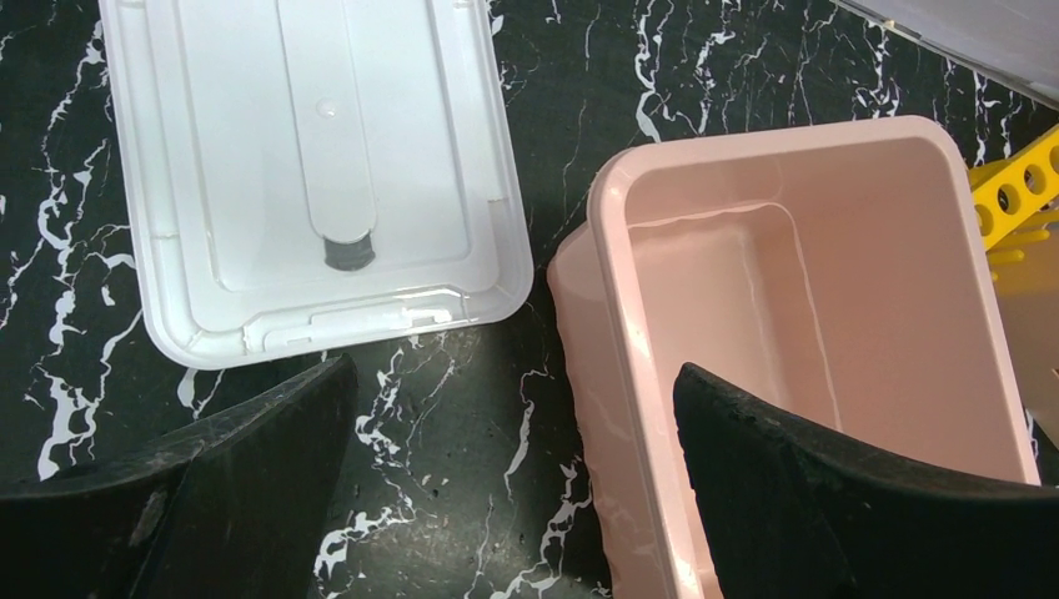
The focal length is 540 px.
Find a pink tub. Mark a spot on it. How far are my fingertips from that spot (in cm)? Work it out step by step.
Where the fingertips would meet: at (512, 373), depth ≈ 14.9 cm
Pink tub: at (769, 261), depth ≈ 39.3 cm
Ahead = object depth - fingertip depth = 39.3 - 14.9 = 24.4 cm
Right of the fingertips ≈ 18.5 cm
Down from the fingertips ≈ -5.0 cm
Total distance = sqrt(ahead^2 + right^2 + down^2) = sqrt(24.4^2 + 18.5^2 + (-5.0)^2) = 31.0 cm
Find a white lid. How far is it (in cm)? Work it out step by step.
Pixel: (310, 109)
Opposite edges: (127, 188), (508, 134)
Size in pixels = sqrt((508 - 127)^2 + (188 - 134)^2) = 385 px
Actual size ≈ 22.2 cm
Depth = focal length * actual size / size in pixels = 540 * 22.2 / 385 = 31.1 cm
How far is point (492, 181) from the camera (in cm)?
35.2
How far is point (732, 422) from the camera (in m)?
0.107
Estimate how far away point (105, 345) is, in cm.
29.0
